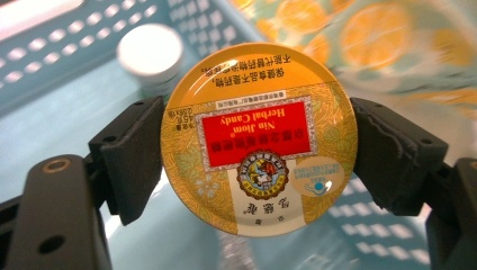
Q: Hey, how wide's the round yellow tin?
A: 0.064m
Q: Quick one: depth of the round yellow tin?
A: 0.076m
